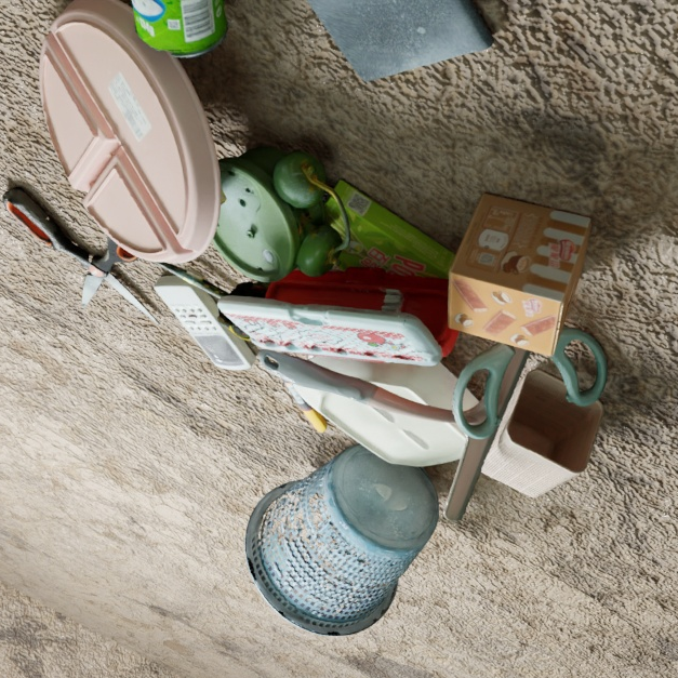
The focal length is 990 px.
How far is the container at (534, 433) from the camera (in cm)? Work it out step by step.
Edge pixels: (560, 379), (507, 485)
True size parallel to the image plane ≈ 12.3 cm
Size in the image = √((560 − 507)² + (485 − 379)²) = 119 px
Depth = focal length × true size / size in the image = 990 × 12.3 / 119 = 102.3 cm
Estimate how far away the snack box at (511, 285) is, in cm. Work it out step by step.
Edge pixels: (535, 204), (494, 342)
True size parallel to the image plane ≈ 12.0 cm
Size in the image = √((535 − 494)² + (342 − 204)²) = 144 px
Depth = focal length × true size / size in the image = 990 × 12.0 / 144 = 82.5 cm
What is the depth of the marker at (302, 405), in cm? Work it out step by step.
Edge pixels: (284, 385), (326, 429)
True size parallel to the image plane ≈ 7.5 cm
Size in the image = √((326 − 284)² + (429 − 385)²) = 61 px
Depth = focal length × true size / size in the image = 990 × 7.5 / 61 = 121.7 cm
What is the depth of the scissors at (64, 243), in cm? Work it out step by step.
Edge pixels: (11, 186), (157, 324)
True size parallel to the image plane ≈ 22.7 cm
Size in the image = √((157 − 11)² + (324 − 186)²) = 201 px
Depth = focal length × true size / size in the image = 990 × 22.7 / 201 = 111.8 cm
